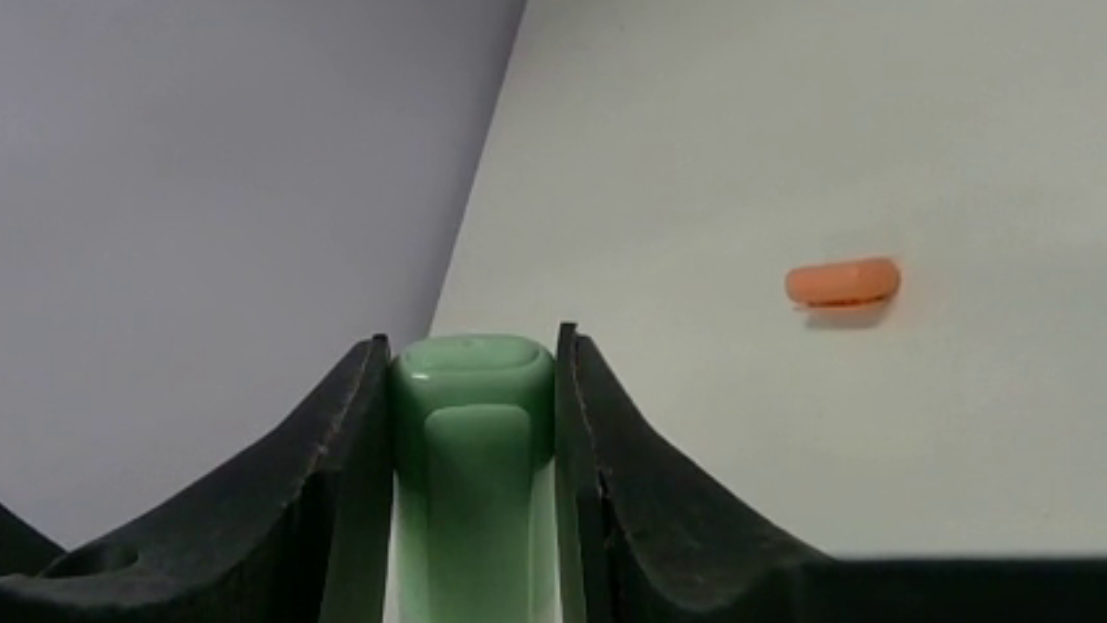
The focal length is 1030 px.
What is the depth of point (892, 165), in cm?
40.7
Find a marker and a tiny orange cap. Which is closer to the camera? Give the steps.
Marker: at (470, 394), depth ~ 13.8 cm
Tiny orange cap: at (840, 285), depth ~ 38.3 cm
Depths: 13.8 < 38.3
Closer to the camera: marker
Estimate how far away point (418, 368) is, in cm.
13.9
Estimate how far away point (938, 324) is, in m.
0.36
